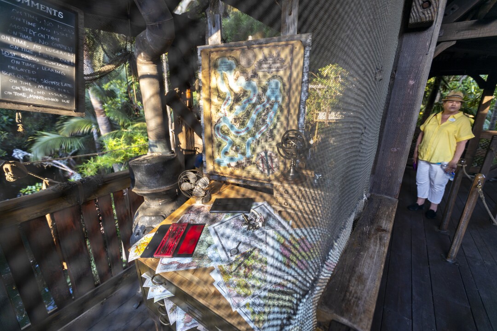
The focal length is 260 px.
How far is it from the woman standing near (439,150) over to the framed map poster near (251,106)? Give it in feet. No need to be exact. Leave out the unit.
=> 9
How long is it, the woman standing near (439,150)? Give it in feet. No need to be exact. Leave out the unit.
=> 5
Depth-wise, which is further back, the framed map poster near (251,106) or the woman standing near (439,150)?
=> woman standing
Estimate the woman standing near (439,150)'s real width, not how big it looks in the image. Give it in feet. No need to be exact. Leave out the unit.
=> 2
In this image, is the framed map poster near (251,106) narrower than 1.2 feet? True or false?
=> False.
